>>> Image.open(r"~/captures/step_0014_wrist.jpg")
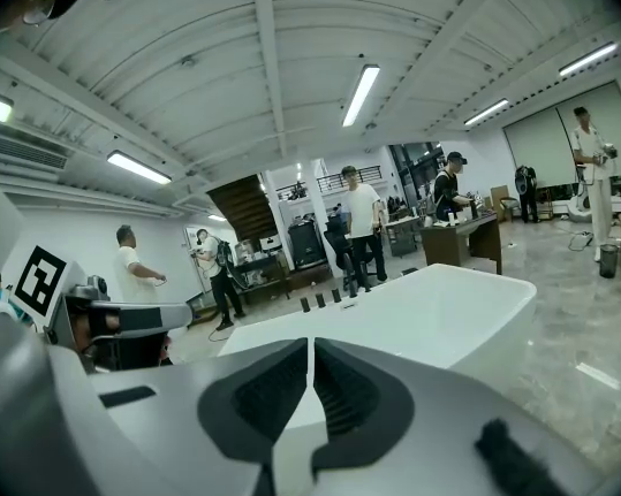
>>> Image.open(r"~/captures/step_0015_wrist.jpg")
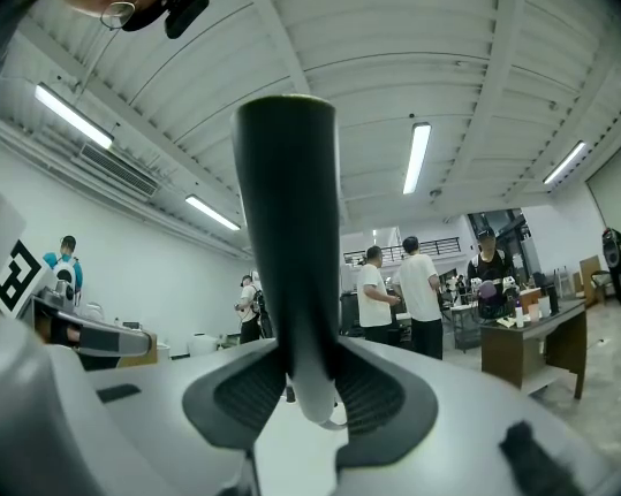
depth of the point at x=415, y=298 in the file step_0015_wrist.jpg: 1.62 m.
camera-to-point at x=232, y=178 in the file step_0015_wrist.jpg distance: 2.49 m.
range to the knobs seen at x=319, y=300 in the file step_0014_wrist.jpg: 1.05 m.
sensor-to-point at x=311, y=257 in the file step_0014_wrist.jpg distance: 4.01 m.
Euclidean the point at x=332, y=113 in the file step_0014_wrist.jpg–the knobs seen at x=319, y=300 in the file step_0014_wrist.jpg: 3.15 m.
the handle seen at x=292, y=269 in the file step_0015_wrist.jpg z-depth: 0.06 m.
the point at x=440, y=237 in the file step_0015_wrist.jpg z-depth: 5.42 m.
